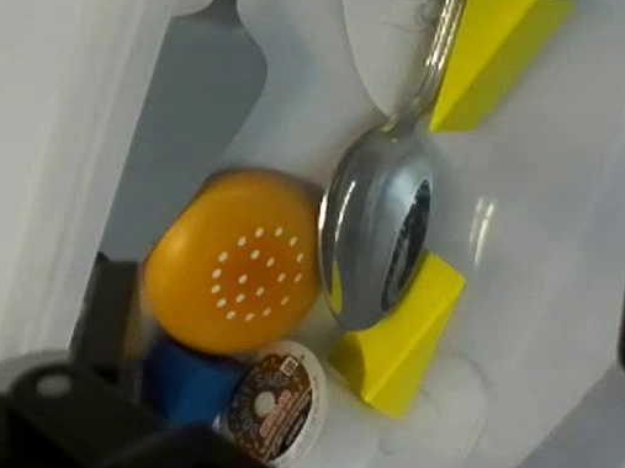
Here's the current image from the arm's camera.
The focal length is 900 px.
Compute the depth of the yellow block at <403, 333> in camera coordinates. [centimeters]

37.7

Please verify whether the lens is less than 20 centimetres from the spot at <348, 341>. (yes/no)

no

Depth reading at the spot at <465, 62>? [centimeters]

33.3

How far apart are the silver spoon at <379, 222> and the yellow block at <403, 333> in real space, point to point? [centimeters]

5.4

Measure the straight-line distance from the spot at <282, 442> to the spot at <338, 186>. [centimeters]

10.3

